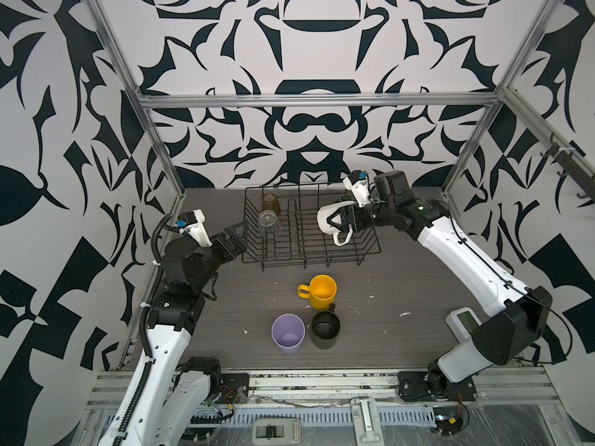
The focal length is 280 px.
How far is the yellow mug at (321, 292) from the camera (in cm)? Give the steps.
Edge pixels: (309, 280), (333, 303)
Actual size ≈ 9.8 cm
Size in the image = √((333 - 309)² + (303 - 280)²) = 33 px
Distance = focal length · actual size / size in the image = 280 · 9.8 / 33 = 83.2 cm
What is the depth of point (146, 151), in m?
1.049
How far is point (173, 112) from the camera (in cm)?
100.7
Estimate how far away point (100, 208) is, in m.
0.802
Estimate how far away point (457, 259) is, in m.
0.493
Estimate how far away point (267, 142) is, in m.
1.108
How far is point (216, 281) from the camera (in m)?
0.652
